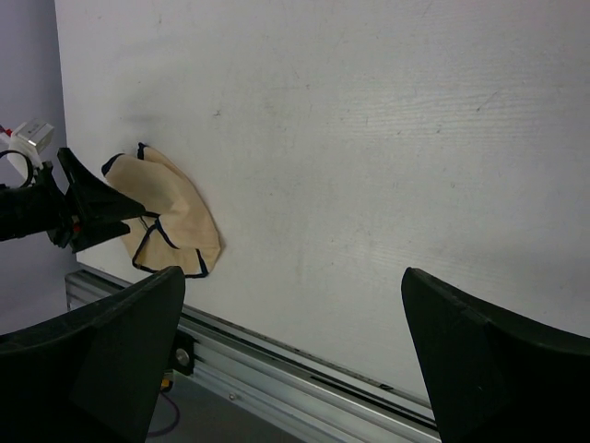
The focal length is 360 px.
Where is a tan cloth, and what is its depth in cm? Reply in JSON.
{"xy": [177, 233], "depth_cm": 48.5}
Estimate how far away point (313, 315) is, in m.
0.438
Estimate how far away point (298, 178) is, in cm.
42.1
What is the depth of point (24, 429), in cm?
6.4
